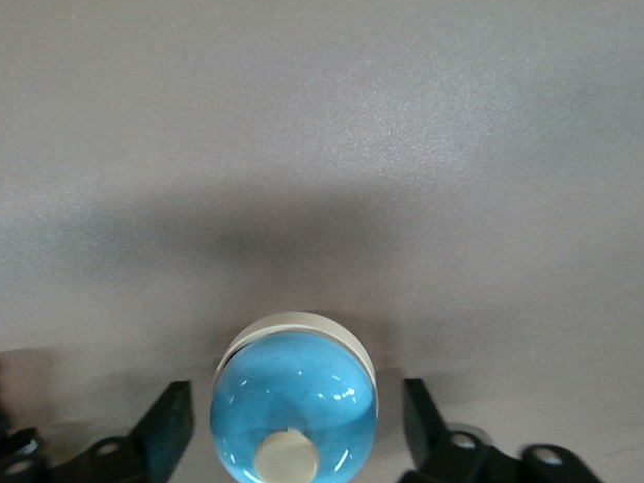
d(the bell at x=295, y=402, point x=464, y=243):
0.083 meters
d(point x=193, y=279, point x=58, y=170):
0.064 meters
d(point x=111, y=189, point x=196, y=222):
0.034 meters
